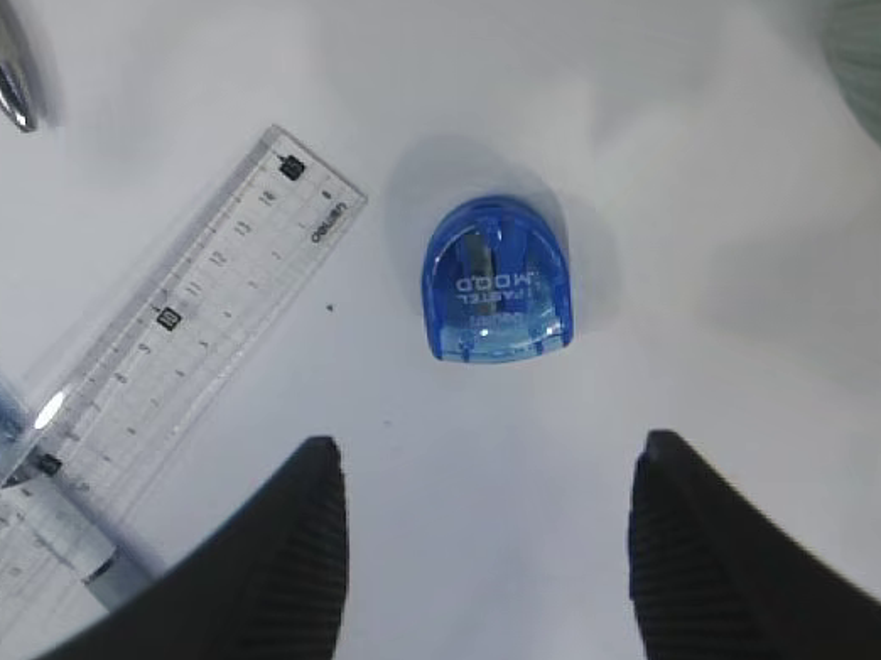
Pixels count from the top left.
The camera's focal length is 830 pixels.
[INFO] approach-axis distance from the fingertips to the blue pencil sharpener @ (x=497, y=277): 3.2 inches
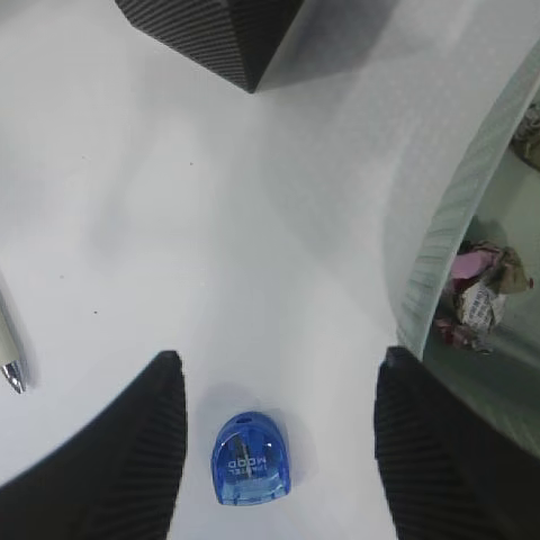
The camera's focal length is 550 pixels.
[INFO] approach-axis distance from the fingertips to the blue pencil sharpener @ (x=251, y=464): 3.8 inches
